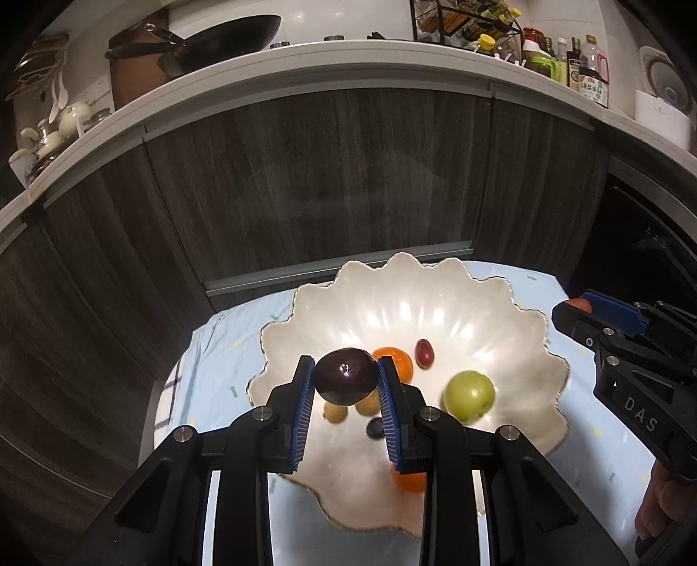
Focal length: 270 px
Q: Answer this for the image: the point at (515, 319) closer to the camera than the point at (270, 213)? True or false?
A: true
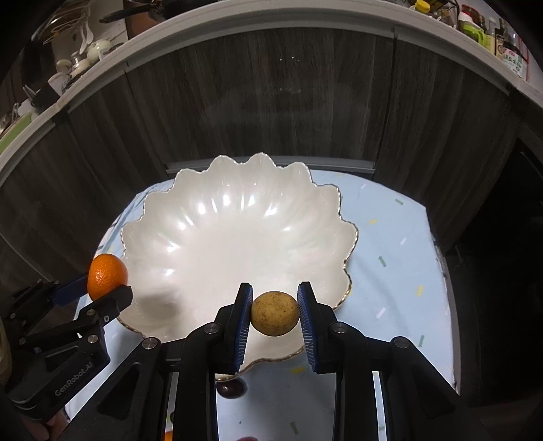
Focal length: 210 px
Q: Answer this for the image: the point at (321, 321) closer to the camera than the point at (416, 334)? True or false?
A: true
